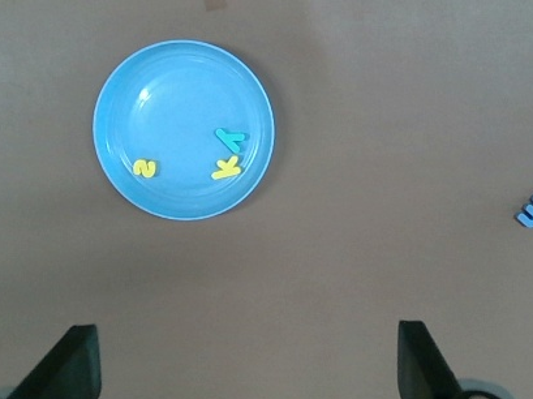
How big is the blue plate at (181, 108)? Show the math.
True size ~ 19.7 cm
Opposite edges: (94, 130), (274, 130)
Size in pixels = 274 - 94 = 180 px
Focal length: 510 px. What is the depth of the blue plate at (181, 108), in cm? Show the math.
Distance from the camera = focal length * true size / size in pixels = 510 * 19.7 / 180 = 55.8 cm
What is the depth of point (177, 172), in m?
0.578
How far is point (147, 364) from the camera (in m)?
0.613
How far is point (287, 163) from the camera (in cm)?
58.2
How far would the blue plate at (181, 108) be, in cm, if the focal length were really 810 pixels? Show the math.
Distance from the camera = focal length * true size / size in pixels = 810 * 19.7 / 180 = 88.7 cm
